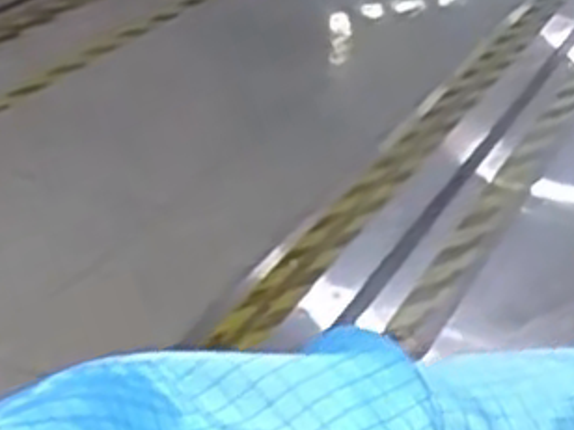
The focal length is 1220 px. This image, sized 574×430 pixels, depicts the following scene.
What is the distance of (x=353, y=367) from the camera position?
0.247 metres

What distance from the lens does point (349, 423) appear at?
0.240m

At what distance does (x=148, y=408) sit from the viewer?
0.753 feet

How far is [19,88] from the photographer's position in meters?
2.819

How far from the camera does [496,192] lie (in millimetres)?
2559

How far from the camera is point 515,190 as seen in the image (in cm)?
254.9
